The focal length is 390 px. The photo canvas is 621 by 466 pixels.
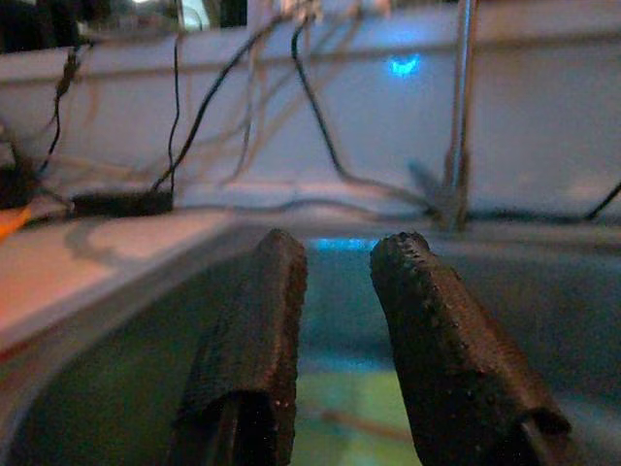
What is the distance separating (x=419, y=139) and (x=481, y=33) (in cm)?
12.1

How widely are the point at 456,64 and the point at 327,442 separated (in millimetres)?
375

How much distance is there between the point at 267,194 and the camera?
536 mm

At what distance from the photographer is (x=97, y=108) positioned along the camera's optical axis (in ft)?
1.912

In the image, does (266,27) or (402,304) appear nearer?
(402,304)

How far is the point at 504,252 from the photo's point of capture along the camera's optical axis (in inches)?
15.00

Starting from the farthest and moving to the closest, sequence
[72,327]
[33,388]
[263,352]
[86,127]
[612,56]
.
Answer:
1. [86,127]
2. [612,56]
3. [72,327]
4. [33,388]
5. [263,352]

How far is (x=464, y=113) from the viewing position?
0.393 metres

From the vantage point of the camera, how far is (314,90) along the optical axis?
0.480 m

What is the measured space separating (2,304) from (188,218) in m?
0.245

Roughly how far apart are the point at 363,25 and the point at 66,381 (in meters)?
0.420

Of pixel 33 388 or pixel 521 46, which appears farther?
pixel 521 46

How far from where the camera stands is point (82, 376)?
23.8cm

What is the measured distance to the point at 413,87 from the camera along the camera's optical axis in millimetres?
442

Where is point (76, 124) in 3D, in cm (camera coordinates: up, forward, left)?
(16.3, 60.5, 36.3)

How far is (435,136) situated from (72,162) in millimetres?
551

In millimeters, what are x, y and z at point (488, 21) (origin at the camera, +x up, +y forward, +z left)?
(207, 386, -179)

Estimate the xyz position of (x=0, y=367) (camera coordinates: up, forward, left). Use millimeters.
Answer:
(-77, 219, 173)

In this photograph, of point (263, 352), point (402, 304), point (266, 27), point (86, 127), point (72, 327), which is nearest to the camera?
point (263, 352)

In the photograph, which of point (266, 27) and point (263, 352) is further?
point (266, 27)

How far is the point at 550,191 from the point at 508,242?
9.9cm

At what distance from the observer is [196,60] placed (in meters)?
0.497

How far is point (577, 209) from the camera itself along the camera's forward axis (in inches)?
16.85
